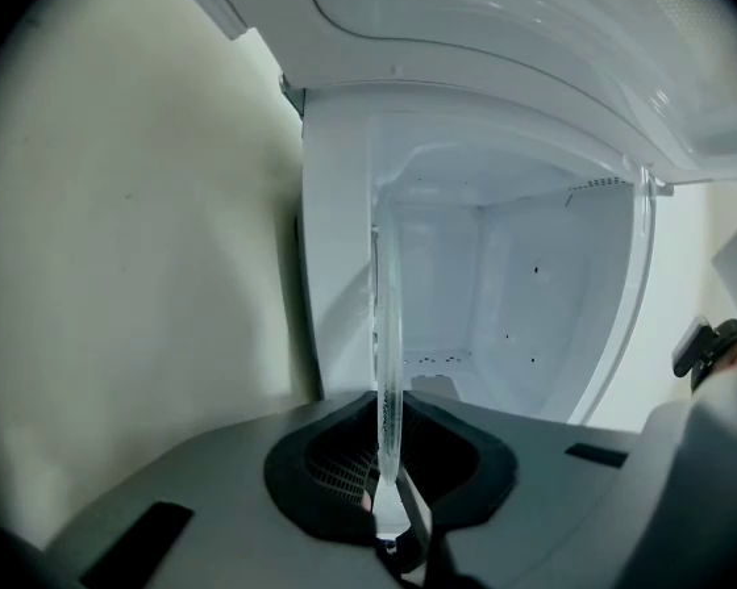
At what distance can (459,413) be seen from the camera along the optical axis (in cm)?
6.9

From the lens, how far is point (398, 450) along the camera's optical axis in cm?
8.9

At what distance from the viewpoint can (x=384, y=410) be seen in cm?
9.2

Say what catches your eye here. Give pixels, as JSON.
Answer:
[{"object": "clear round glass turntable plate", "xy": [387, 353]}]

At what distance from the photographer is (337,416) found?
75mm

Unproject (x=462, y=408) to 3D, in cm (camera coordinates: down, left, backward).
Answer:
(4.9, -3.9, -7.2)

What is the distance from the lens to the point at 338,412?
3.10 inches

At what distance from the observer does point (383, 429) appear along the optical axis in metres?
0.092

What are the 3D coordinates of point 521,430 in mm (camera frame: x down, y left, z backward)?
(49, -53, -50)

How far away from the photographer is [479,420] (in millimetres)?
62

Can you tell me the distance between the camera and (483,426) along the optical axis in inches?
2.24
